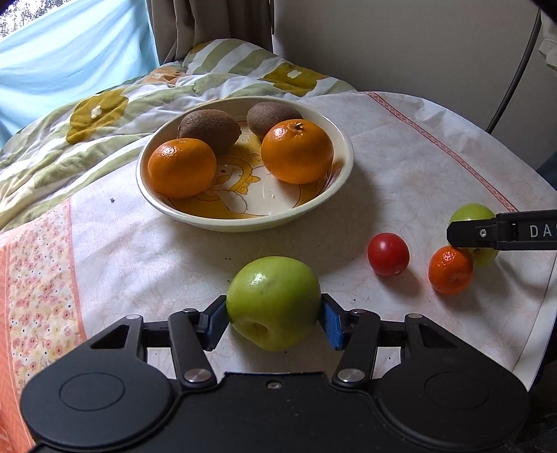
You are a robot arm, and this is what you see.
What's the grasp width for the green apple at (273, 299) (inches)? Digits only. 1.9
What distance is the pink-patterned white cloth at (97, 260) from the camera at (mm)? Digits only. 191
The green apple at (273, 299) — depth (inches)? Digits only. 4.7
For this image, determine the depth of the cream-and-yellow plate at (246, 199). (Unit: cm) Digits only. 22.1
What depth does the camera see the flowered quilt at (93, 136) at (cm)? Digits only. 61.0
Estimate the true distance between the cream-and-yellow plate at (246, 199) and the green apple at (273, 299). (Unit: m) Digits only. 0.122
